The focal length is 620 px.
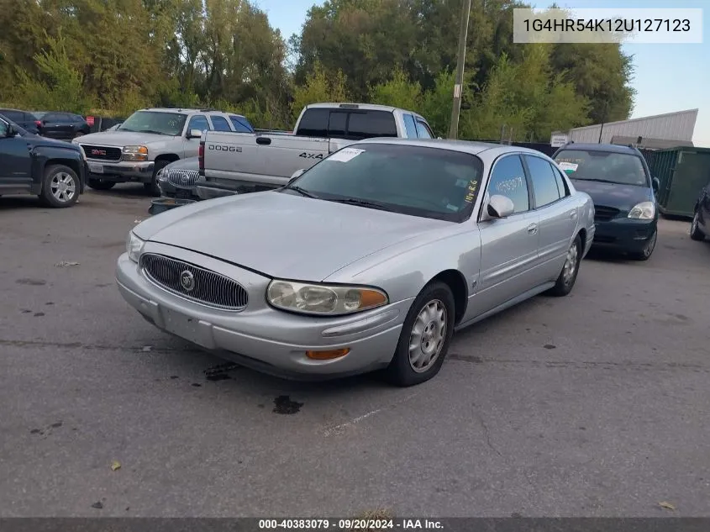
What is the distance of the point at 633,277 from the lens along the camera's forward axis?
318 inches

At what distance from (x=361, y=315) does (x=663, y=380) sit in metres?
2.53

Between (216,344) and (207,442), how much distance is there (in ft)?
1.79

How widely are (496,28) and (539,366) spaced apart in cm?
3734

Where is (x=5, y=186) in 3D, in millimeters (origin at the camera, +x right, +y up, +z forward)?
(-5119, 1157, 9086)

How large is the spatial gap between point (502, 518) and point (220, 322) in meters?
1.74

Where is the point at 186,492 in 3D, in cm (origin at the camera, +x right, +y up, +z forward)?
(-75, -101, 277)

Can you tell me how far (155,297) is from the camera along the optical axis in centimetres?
371

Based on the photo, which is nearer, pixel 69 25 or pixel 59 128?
pixel 59 128

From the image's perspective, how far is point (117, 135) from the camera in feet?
40.4

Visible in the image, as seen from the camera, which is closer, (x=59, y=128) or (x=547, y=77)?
(x=59, y=128)

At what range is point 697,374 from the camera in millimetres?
4695

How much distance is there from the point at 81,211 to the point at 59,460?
316 inches

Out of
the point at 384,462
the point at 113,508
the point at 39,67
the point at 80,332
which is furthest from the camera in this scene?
the point at 39,67

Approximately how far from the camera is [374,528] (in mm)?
2635

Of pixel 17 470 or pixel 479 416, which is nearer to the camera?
pixel 17 470

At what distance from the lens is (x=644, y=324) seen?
5.93m

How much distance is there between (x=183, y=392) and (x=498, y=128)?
27472mm

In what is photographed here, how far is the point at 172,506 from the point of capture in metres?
2.68

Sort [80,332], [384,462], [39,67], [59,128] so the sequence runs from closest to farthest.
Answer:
[384,462] < [80,332] < [59,128] < [39,67]

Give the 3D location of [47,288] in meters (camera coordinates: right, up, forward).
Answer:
(-2.79, -0.21, 5.64)

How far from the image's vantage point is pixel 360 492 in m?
2.86

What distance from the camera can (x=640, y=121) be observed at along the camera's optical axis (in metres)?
40.9
